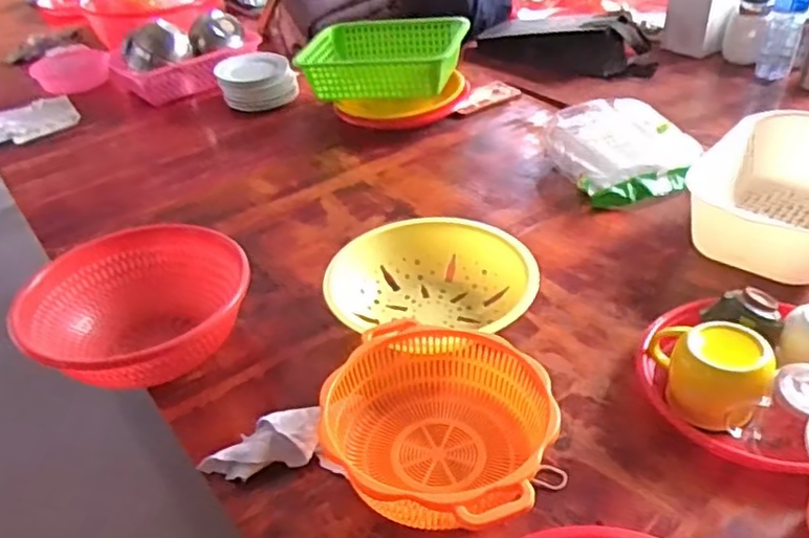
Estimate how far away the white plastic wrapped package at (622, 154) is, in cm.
106.5
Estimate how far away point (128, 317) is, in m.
0.747
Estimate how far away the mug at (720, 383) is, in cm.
68.5
